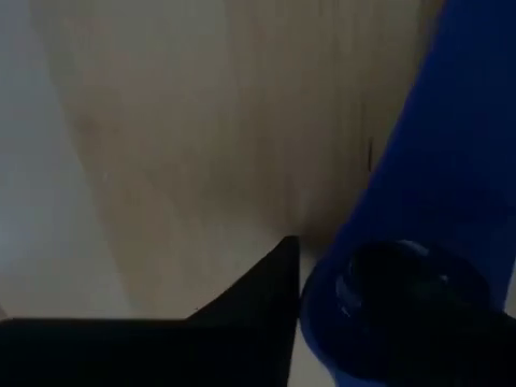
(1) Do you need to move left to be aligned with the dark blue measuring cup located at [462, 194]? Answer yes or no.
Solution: no
